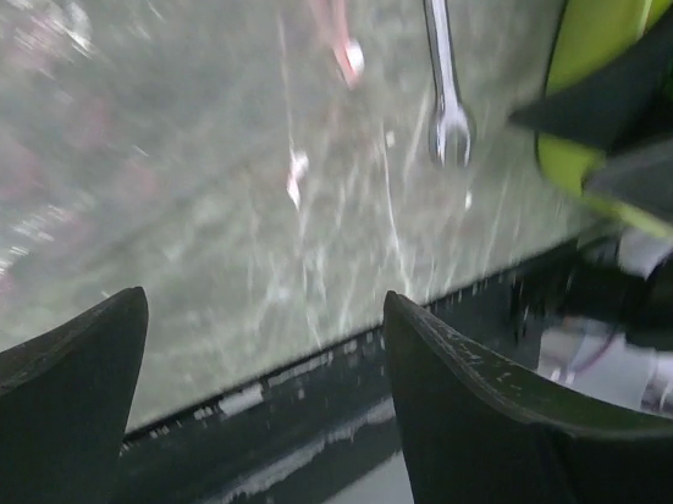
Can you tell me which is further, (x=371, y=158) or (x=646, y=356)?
(x=646, y=356)

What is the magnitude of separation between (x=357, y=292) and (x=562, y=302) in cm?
27.3

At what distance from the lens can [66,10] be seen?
0.223 m

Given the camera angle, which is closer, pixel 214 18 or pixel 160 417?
pixel 214 18

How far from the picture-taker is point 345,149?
13.63 inches

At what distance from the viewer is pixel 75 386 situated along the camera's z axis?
9.6 centimetres

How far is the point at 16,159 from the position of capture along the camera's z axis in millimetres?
221

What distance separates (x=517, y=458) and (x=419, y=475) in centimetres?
5.1

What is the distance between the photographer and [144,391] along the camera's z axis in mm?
286

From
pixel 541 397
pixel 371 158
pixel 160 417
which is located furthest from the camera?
pixel 371 158

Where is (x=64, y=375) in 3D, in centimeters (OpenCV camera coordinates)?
(-4.9, 2.2, 9.1)

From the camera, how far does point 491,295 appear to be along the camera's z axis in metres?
0.493

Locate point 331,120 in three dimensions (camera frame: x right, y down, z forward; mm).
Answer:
(-4, -84, 334)

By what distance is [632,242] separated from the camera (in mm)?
656

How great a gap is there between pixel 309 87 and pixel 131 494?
0.260 metres

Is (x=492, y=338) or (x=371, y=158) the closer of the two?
(x=371, y=158)

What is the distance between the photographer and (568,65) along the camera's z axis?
0.452m

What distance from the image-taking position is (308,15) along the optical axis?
1.008ft

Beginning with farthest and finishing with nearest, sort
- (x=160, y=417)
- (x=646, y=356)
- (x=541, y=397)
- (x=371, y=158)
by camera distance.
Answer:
(x=646, y=356) > (x=371, y=158) > (x=160, y=417) > (x=541, y=397)

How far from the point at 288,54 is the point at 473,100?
0.179 m

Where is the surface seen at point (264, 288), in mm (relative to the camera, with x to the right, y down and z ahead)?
(-45, 23, 326)

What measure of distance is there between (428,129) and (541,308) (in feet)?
0.798

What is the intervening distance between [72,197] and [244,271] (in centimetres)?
10.9
